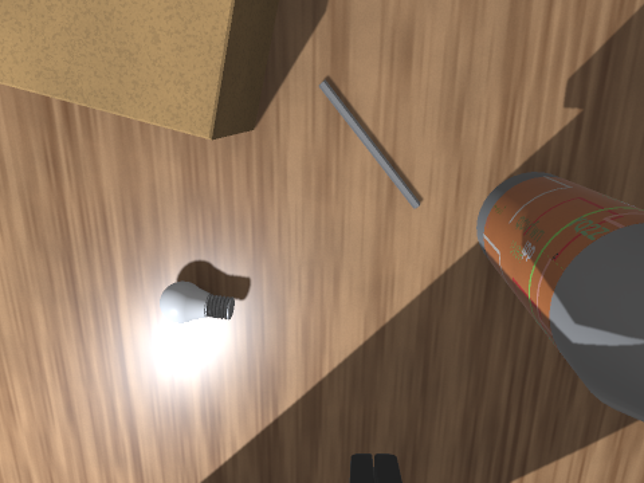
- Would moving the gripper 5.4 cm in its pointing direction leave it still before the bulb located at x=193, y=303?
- Yes.
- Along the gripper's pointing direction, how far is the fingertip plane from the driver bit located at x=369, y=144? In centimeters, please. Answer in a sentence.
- The axial distance from the jaws to the driver bit located at x=369, y=144 is 11.8 cm.
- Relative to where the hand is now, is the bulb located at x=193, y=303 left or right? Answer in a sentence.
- For alignment with the bulb located at x=193, y=303, the direction of travel is left.
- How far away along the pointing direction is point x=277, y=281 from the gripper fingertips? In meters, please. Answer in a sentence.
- Only counting the approach direction, point x=277, y=281 is forward of the fingertip plane by 0.125 m.
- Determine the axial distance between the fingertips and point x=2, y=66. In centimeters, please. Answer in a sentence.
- The forward offset of point x=2, y=66 from the gripper's fingertips along the tool axis is 6.5 cm.
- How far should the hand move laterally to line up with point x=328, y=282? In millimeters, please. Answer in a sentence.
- Centering the tool tip on point x=328, y=282 calls for a sideways translation of 16 mm to the left.
